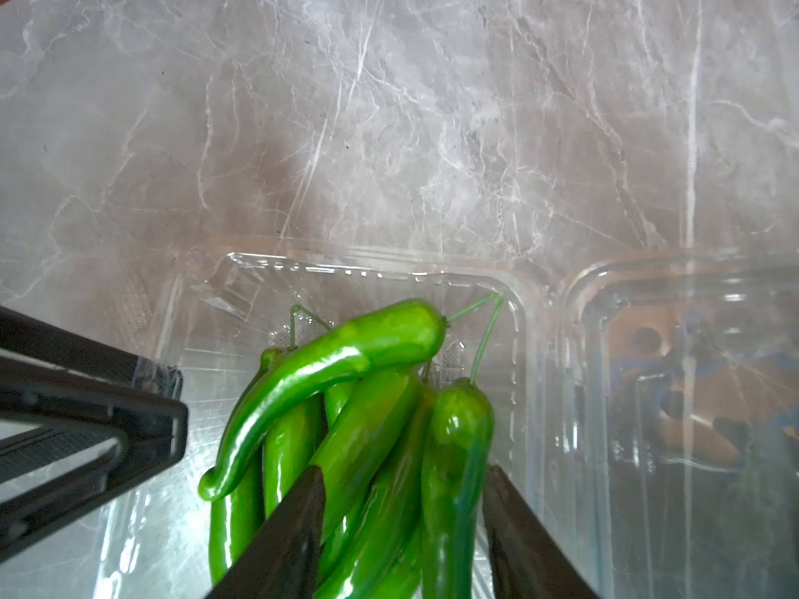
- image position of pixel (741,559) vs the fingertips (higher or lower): Lower
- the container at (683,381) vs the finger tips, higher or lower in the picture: Higher
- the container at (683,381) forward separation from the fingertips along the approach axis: 6.6 centimetres
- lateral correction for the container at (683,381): Right
